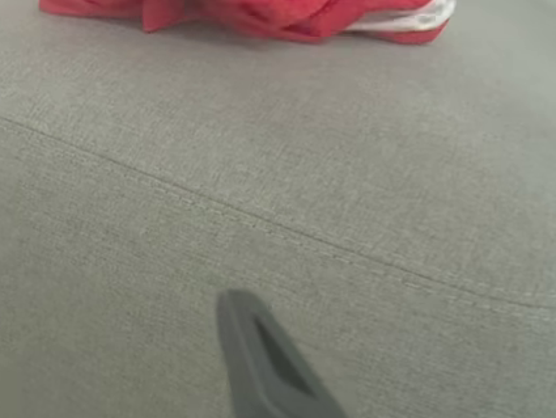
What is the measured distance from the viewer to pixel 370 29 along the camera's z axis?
44.1 centimetres

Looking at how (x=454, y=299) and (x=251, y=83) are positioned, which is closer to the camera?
(x=454, y=299)

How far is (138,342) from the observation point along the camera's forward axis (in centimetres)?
28.6

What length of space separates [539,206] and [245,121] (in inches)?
5.29

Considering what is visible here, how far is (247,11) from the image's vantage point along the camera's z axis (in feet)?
1.26

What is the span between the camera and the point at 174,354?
283 millimetres

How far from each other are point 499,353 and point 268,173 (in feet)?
0.38

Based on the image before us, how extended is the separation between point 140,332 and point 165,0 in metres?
0.21

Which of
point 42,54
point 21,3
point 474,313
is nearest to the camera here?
point 474,313

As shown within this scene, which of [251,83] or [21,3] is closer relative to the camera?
[251,83]

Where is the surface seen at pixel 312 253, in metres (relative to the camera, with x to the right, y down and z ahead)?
(0.014, 0.018, 0.278)

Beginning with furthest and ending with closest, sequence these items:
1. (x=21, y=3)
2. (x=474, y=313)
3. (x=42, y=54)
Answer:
1. (x=21, y=3)
2. (x=42, y=54)
3. (x=474, y=313)

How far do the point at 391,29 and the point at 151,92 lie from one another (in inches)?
7.03

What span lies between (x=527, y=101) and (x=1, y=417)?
350mm

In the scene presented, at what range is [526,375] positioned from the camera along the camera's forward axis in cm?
27.1

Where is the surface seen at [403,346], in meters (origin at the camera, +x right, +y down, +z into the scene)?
(0.049, 0.054, 0.270)

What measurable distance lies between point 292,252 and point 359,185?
0.04 m

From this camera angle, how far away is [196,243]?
28.1cm

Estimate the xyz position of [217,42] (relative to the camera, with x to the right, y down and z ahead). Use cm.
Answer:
(-3.5, -9.8, 38.9)

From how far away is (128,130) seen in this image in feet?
1.00

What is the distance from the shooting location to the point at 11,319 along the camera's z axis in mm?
305

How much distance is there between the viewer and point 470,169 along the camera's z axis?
12.81 inches

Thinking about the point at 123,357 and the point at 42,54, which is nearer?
the point at 123,357
